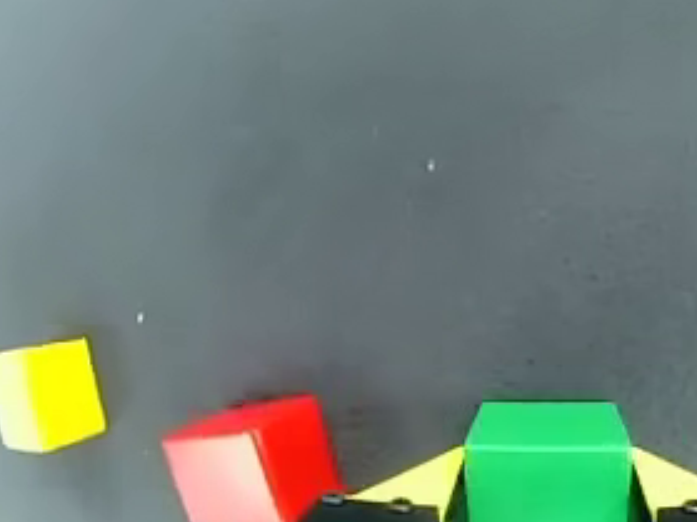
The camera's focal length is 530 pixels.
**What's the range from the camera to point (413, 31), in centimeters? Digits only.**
12.0

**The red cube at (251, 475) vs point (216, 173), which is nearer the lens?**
red cube at (251, 475)

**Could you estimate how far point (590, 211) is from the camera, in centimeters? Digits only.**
10.5

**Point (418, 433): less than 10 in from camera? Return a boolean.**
True

